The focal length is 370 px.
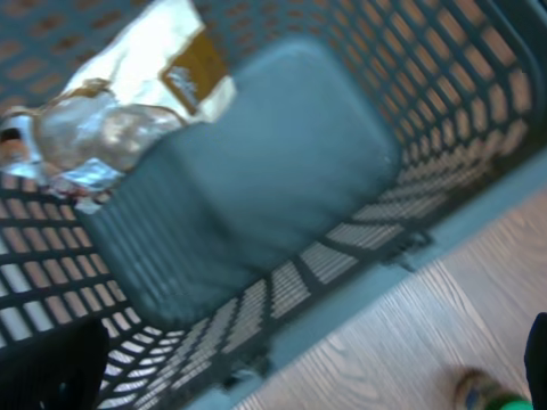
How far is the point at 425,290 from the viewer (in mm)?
449

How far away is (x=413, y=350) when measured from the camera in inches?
17.37

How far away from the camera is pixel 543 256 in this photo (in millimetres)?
446

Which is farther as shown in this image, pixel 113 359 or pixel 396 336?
pixel 396 336

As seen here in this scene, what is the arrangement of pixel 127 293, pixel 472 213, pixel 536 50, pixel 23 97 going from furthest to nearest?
pixel 127 293, pixel 23 97, pixel 536 50, pixel 472 213

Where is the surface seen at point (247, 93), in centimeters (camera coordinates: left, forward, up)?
(3.1, 46.1, 13.7)

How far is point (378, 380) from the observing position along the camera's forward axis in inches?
17.29

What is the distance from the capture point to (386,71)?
37.3 cm

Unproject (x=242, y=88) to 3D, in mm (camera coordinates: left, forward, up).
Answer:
(38, 462, 144)

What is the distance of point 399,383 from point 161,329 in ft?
0.946

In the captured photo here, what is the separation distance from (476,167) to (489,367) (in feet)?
1.060

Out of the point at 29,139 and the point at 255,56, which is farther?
the point at 255,56

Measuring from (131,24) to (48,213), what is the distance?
0.683ft

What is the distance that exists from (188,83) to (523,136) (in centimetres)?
29.8

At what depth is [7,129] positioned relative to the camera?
0.326 metres

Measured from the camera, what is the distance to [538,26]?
20.5 cm

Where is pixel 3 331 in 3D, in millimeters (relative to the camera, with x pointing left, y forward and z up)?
(183, 266, -87)

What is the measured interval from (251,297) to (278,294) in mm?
77

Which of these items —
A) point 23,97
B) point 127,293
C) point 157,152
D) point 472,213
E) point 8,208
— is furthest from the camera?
point 157,152

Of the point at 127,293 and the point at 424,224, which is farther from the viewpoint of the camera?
the point at 127,293

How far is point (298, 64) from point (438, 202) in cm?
30.6

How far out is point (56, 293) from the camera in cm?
33.2

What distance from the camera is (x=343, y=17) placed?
0.386m
